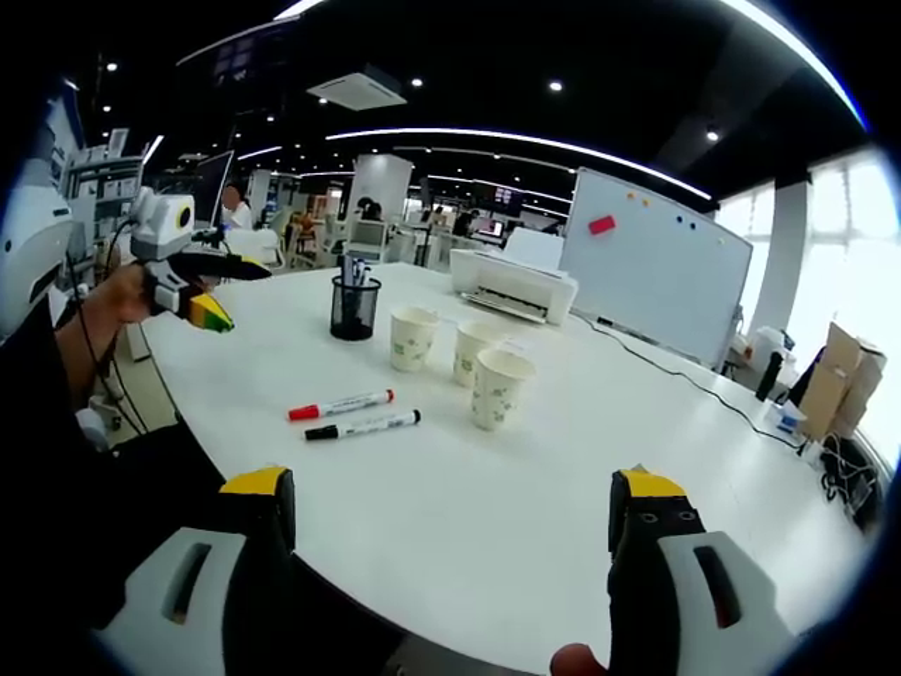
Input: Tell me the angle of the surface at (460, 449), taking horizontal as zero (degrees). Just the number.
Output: 0
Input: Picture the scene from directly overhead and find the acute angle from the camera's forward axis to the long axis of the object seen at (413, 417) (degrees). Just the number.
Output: 51
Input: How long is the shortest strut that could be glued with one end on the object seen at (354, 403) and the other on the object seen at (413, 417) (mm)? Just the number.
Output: 27
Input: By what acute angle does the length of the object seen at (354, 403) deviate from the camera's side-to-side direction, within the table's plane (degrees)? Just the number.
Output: 41
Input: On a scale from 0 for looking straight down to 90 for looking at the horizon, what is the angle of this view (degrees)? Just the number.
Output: 69
